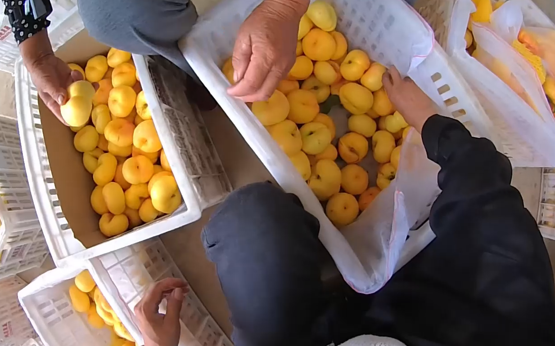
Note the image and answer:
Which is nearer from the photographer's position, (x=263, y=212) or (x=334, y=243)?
(x=263, y=212)

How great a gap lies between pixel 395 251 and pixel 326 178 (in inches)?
9.93

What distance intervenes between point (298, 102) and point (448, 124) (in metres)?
0.324

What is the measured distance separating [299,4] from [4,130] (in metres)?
0.997

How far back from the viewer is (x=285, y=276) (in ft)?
1.013

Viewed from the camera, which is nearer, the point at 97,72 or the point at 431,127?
the point at 431,127

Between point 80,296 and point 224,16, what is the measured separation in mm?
722

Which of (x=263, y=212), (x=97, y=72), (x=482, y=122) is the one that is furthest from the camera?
(x=97, y=72)

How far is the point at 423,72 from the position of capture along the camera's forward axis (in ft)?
1.416

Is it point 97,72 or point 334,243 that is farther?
point 97,72

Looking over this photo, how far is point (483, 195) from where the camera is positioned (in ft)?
0.832

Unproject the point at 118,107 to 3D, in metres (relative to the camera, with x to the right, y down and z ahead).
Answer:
(-0.357, -0.146, 0.536)

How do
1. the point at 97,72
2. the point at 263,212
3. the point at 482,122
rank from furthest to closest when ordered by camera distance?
the point at 97,72
the point at 482,122
the point at 263,212

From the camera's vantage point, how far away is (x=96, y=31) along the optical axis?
0.739 ft

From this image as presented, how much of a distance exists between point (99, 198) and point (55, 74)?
0.320 m

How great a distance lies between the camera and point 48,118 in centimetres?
47.4

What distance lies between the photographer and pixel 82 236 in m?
0.470

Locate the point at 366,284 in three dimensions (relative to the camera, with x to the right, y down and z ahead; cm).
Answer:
(13.4, 16.6, 37.3)

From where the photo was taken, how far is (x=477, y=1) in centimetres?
41.5

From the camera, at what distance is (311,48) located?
55.3 centimetres

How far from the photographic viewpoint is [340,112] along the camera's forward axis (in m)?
0.656

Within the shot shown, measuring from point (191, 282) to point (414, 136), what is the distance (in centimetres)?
67.9

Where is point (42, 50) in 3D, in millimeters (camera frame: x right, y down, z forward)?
(-399, -206, 307)
